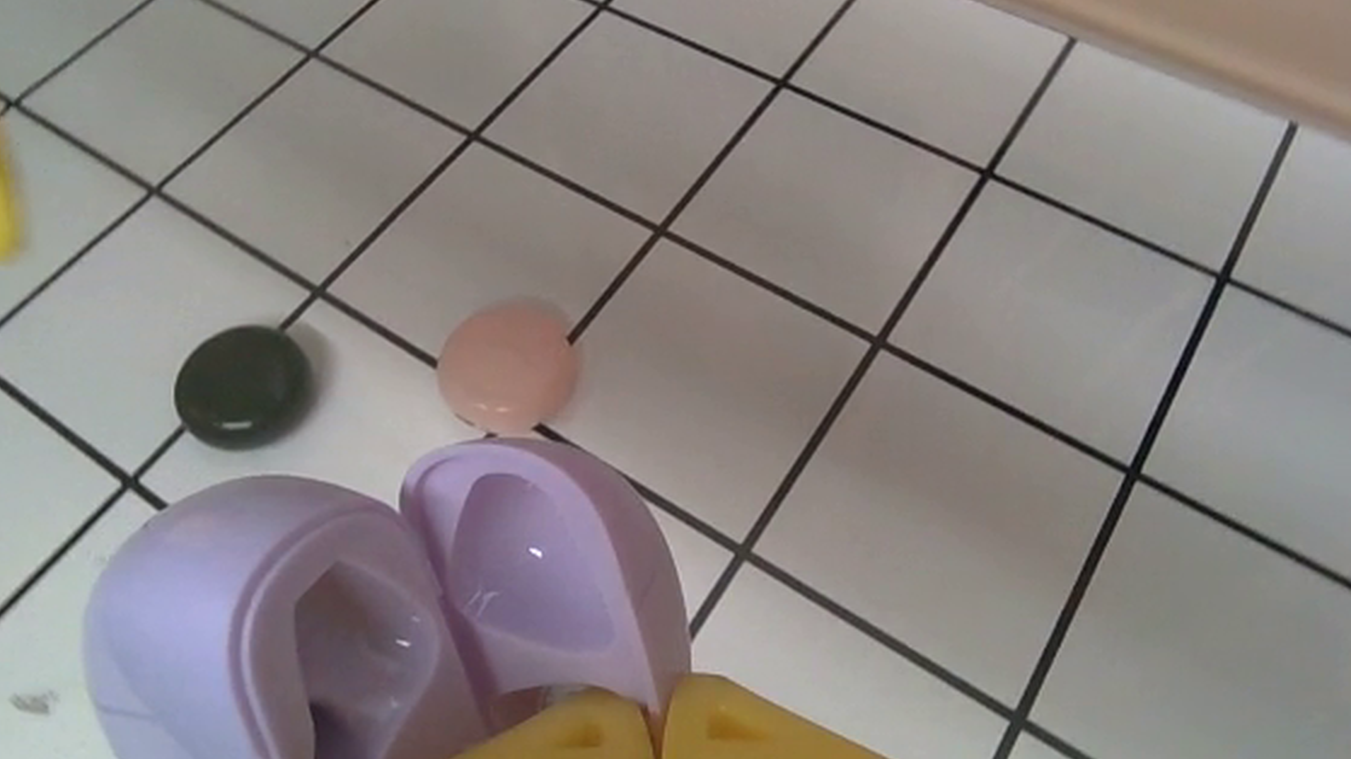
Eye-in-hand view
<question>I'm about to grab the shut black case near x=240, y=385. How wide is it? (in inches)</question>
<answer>Probably around 1.9 inches.</answer>
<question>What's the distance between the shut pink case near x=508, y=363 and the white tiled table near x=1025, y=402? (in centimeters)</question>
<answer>It comes to 18.9 centimeters.</answer>
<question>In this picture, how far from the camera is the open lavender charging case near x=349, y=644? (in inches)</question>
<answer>Estimated at 3.2 inches.</answer>
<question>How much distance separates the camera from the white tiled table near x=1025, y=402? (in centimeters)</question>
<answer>Roughly 34.9 centimeters.</answer>
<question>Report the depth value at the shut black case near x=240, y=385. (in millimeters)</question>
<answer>The camera is 343 millimeters from the shut black case near x=240, y=385.</answer>
